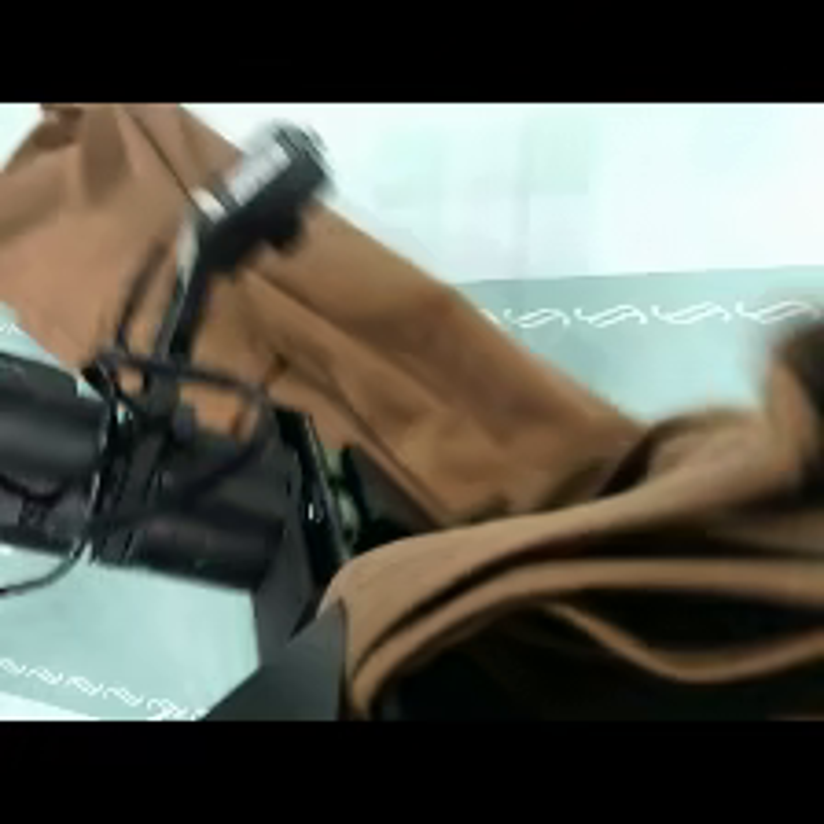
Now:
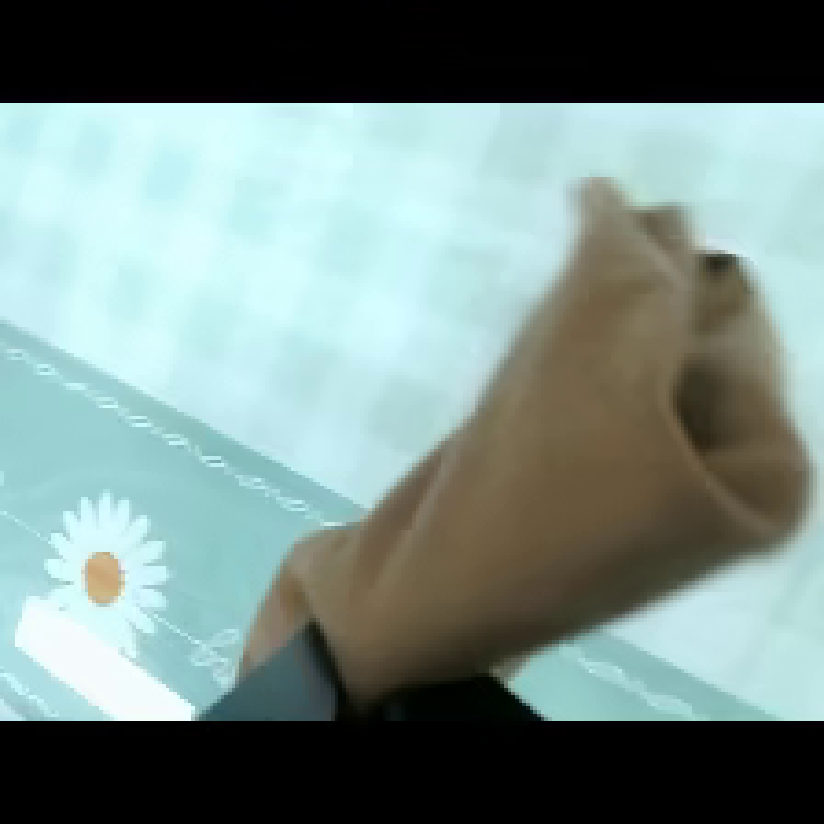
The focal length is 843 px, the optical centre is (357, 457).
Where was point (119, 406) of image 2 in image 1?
out of view
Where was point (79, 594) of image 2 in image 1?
out of view
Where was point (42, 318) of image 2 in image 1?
out of view
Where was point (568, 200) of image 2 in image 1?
out of view
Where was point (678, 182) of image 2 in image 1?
out of view
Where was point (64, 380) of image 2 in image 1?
out of view
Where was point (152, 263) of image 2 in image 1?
out of view
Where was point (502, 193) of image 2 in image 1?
out of view
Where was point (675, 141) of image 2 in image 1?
out of view
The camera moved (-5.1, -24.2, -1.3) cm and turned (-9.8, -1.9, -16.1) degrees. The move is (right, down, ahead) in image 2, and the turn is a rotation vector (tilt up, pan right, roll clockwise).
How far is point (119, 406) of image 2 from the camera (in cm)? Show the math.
Match in image 1: out of view, so can't triangulate
Depth ≈ 61.9 cm
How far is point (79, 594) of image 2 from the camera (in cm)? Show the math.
Match in image 1: out of view, so can't triangulate
Depth ≈ 63.6 cm
